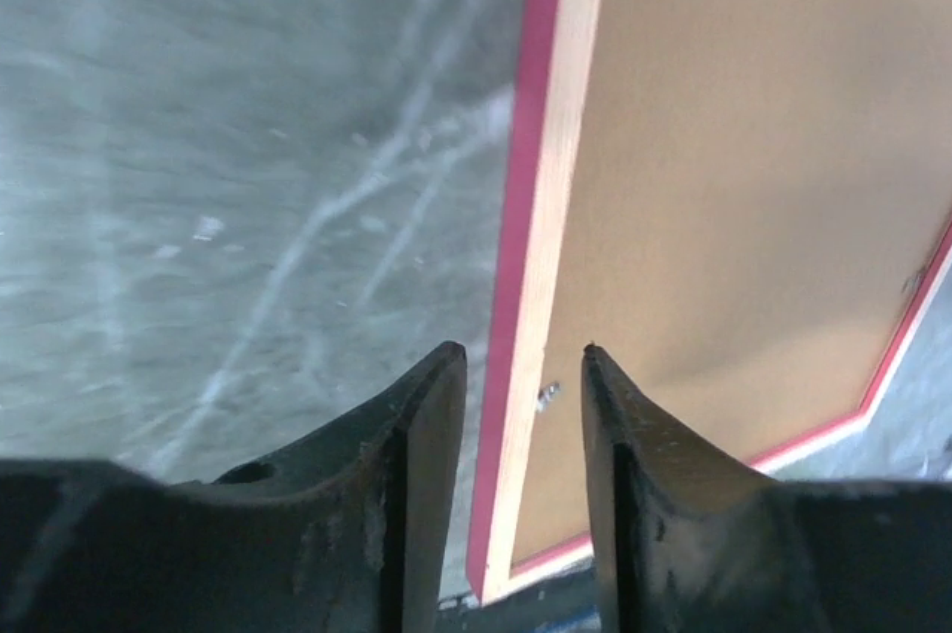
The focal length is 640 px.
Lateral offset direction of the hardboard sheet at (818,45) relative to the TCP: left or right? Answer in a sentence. To grasp the hardboard sheet at (818,45), the jaws have to slide right.
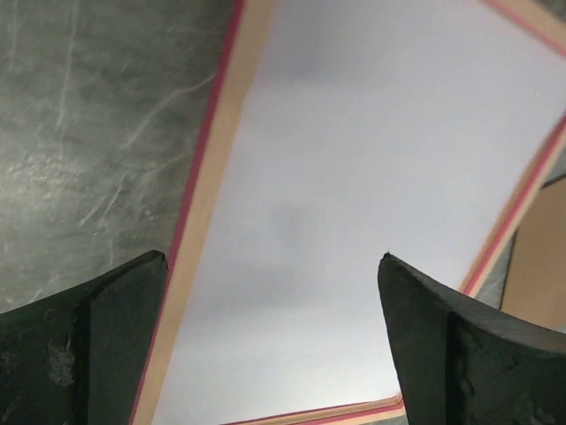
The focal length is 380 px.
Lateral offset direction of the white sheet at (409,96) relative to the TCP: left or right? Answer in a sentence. To grasp the white sheet at (409,96), the jaws have to slide right.
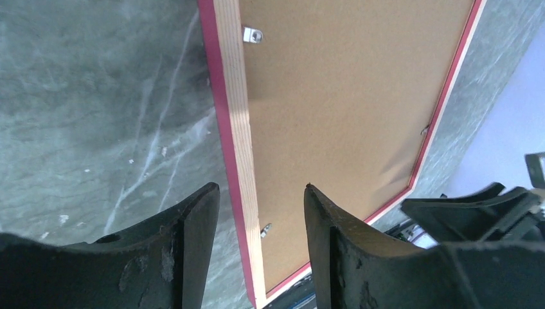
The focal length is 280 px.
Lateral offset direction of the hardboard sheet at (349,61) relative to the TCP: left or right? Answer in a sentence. To grasp the hardboard sheet at (349,61), the jaws have to slide right.
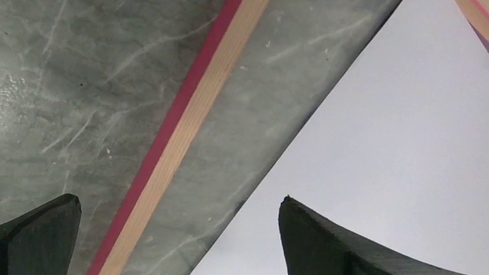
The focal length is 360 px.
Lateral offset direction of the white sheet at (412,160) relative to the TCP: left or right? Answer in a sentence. To grasp the white sheet at (412,160), the jaws have to slide right.
